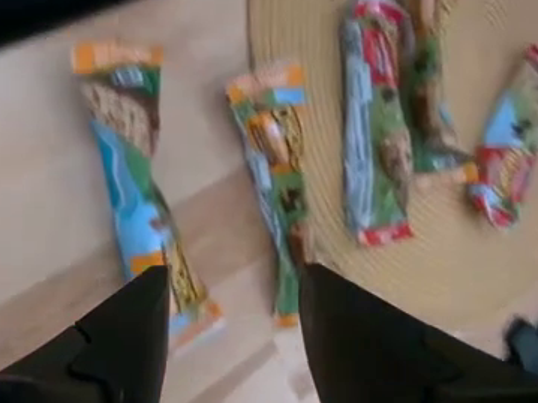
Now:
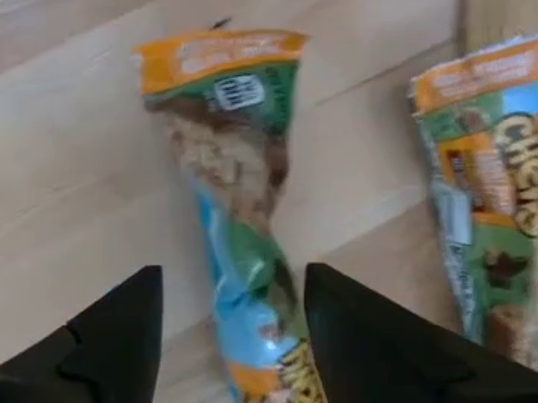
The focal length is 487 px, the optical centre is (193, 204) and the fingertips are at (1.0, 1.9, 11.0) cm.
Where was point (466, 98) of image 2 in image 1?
[256, 94]
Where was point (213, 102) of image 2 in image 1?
[116, 79]
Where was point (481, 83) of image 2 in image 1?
[262, 86]
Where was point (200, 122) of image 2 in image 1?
[109, 89]
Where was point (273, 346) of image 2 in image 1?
[157, 235]
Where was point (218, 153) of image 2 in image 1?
[120, 107]
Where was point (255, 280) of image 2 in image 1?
[145, 190]
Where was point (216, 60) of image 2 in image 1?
[116, 57]
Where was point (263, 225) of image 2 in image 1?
[147, 153]
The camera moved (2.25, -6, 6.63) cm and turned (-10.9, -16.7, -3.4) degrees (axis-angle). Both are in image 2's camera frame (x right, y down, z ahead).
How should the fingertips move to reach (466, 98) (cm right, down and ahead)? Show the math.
Match in image 1: (256, 94)
Lens distortion: small
With the camera's turn undone = (256, 94) rotated by (10.9, 16.7, 3.4) degrees = (432, -16)
Disparity in y = -16 − 98 = -114 px
Pixels from centre = -16 − 204 = -220 px
Depth = (focal length × move down − pixels from centre × move ahead) ÷ disparity = (487 × (-6) − (-220) × 6.63) ÷ (-114) = (-2922 − (-1458.6)) ÷ (-114) = -1463.4 ÷ (-114) = 12.8 cm
Right of the camera = (x − centre x) × depth ÷ focal length = (466 − 193) × 12.8 ÷ 487 = 7.2 cm
Down from the camera = (y − centre y) × depth ÷ focal length = (98 − 204) × 12.8 ÷ 487 = -2.8 cm
Offset = (right, down, depth) − fingertips = (7.2, -2.8, 12.8) − (1.0, 1.9, 11.0) = (6.2, -4.7, 1.8) cm
Between the fingers? no
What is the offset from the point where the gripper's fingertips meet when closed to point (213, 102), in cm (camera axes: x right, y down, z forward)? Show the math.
Match in image 1: (116, 79)
Lens distortion: small
With the camera's turn undone = (116, 79) rotated by (10.9, 16.7, 3.4) degrees = (270, -27)
Disparity in y = -27 − 102 = -129 px
Pixels from centre = -27 − 204 = -231 px
Depth = (focal length × move down − pixels from centre × move ahead) ÷ disparity = (487 × (-6) − (-231) × 6.63) ÷ (-129) = (-2922 − (-1531.53)) ÷ (-129) = -1390.47 ÷ (-129) = 10.8 cm
Right of the camera = (x − centre x) × depth ÷ focal length = (213 − 193) × 10.8 ÷ 487 = 0.4 cm
Down from the camera = (y − centre y) × depth ÷ focal length = (102 − 204) × 10.8 ÷ 487 = -2.3 cm
Offset = (right, down, depth) − fingertips = (0.4, -2.3, 10.8) − (1.0, 1.9, 11.0) = (-0.6, -4.2, -0.2) cm
Between the fingers? no
